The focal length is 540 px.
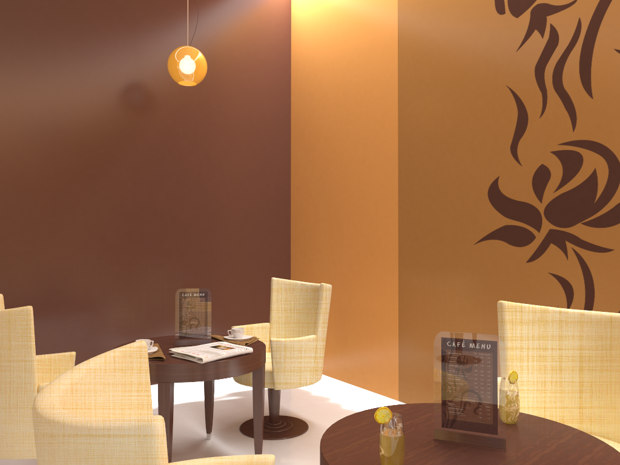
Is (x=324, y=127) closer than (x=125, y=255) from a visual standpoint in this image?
No

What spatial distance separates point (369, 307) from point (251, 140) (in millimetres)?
1947

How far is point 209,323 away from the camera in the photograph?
3.19 metres

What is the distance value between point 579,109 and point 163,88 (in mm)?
3220

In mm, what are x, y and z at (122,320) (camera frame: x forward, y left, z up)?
(4323, 1509, -709)

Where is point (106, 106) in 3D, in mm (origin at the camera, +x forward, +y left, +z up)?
(4266, 1619, 1003)

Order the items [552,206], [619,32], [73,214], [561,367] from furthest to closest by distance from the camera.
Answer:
1. [73,214]
2. [552,206]
3. [619,32]
4. [561,367]

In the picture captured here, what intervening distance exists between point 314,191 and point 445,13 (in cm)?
192

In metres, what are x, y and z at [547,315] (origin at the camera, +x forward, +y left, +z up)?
(2.46, -1.09, -0.38)

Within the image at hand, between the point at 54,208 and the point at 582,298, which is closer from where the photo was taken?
the point at 582,298

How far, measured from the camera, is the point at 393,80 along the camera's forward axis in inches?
161

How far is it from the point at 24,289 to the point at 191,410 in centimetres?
151

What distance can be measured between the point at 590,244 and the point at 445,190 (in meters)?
1.06

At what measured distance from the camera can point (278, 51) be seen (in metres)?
5.24

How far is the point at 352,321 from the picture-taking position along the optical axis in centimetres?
448

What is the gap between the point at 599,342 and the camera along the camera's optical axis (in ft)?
7.66

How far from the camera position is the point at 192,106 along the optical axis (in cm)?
472

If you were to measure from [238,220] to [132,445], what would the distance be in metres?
4.20

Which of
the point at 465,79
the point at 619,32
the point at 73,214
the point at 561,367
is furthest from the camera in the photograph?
the point at 73,214

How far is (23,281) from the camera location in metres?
3.86

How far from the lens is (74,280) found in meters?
4.09

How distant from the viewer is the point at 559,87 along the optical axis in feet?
9.81

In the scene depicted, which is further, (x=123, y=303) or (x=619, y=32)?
(x=123, y=303)
